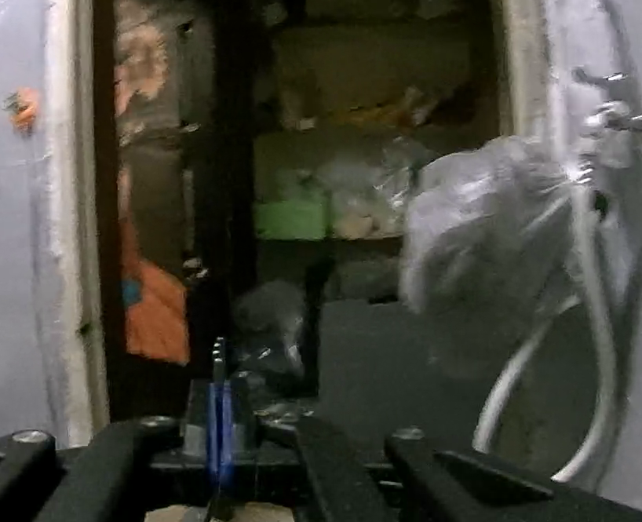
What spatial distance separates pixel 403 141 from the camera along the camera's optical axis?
6.534 ft

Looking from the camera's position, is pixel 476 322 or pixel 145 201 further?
pixel 145 201

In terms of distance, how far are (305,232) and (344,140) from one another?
1.176ft

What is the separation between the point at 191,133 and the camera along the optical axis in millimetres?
1637

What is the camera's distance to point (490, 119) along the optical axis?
1829 millimetres

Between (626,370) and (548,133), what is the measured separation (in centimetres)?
32.3

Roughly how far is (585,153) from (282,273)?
5.180 feet

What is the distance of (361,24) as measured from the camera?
1.945m

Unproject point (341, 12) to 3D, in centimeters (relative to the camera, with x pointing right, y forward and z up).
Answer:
(9.7, 197.5, 89.1)

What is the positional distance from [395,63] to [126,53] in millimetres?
911

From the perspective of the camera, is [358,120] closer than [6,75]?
No

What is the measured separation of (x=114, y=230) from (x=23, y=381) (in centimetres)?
32.9

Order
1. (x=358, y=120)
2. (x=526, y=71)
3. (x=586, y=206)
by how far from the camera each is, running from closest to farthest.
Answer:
(x=586, y=206) < (x=526, y=71) < (x=358, y=120)

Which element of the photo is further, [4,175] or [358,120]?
[358,120]

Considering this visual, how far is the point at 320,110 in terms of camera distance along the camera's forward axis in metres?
2.025

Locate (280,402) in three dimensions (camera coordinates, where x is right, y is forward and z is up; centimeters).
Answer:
(-11.8, 177.7, -43.9)

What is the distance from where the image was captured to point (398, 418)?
1.181m

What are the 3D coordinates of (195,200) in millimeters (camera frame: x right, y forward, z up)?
(-365, 1667, 177)

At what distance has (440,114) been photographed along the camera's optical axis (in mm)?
1918

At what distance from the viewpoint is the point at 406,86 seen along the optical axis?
6.400 ft

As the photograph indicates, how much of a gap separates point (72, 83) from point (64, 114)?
0.181 feet

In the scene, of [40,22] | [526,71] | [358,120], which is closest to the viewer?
[526,71]

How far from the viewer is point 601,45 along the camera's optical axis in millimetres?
583
